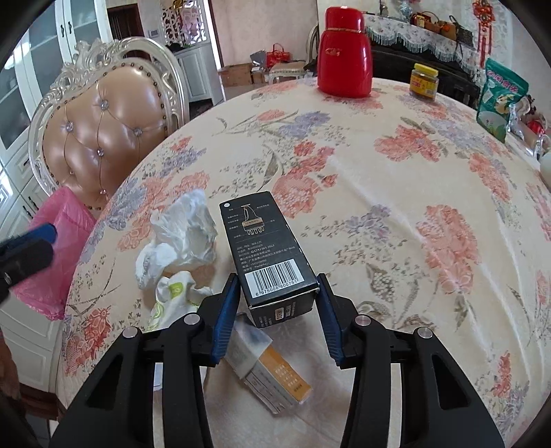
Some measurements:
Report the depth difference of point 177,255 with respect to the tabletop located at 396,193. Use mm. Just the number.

-72

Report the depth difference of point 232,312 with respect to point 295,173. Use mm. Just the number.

-147

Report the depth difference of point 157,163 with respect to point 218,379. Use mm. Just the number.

184

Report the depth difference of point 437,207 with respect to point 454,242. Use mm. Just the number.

30

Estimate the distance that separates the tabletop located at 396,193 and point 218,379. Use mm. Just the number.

250

